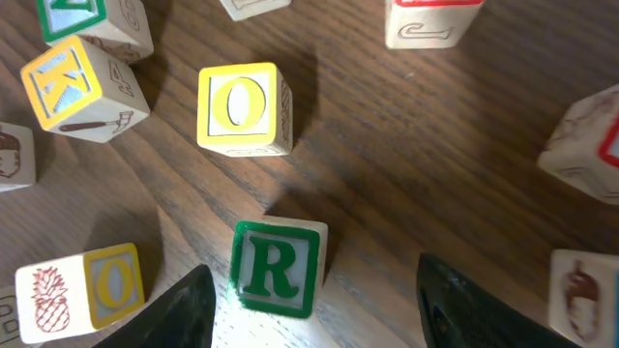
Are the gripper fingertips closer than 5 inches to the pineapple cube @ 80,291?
Yes
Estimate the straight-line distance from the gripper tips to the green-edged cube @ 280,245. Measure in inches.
It measures 0.7 inches.
